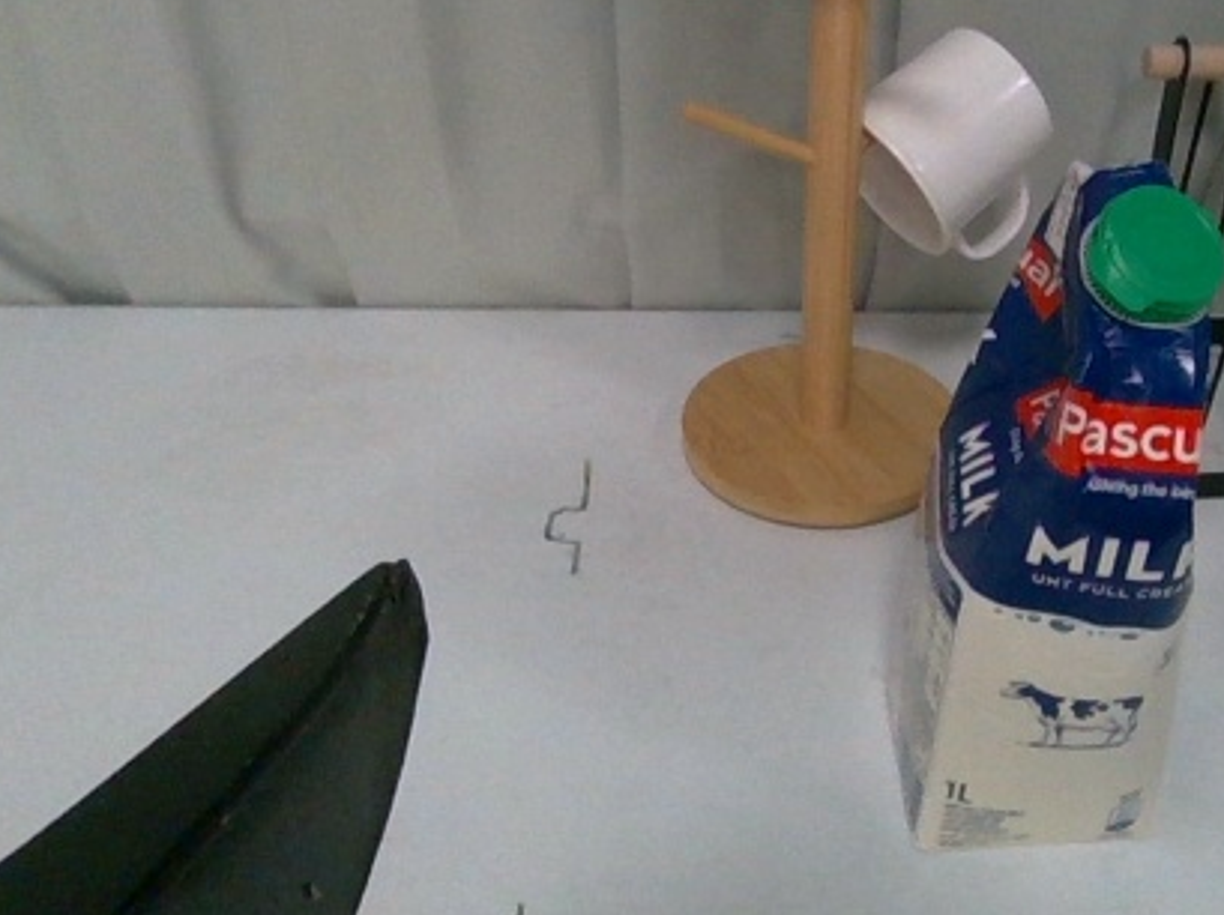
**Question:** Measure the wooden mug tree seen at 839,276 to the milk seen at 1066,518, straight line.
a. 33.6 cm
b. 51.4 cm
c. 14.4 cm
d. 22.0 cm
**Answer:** d.

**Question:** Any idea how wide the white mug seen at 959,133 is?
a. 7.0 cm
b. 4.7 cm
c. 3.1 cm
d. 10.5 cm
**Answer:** a.

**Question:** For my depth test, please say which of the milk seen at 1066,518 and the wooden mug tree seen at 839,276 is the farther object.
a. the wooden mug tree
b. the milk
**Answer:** a.

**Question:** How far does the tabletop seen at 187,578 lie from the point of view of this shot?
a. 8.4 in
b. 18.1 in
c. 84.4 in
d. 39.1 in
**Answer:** b.

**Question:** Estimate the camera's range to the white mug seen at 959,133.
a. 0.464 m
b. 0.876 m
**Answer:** a.

